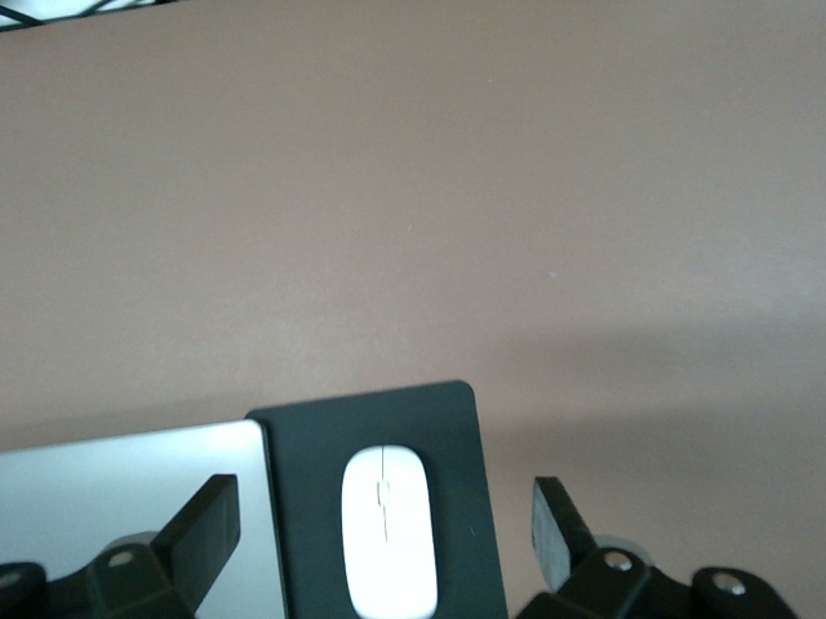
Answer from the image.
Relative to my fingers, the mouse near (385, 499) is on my left.
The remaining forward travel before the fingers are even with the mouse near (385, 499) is 6.1in.
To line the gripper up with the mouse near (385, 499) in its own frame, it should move 0.4in to the left and 2.8in down.
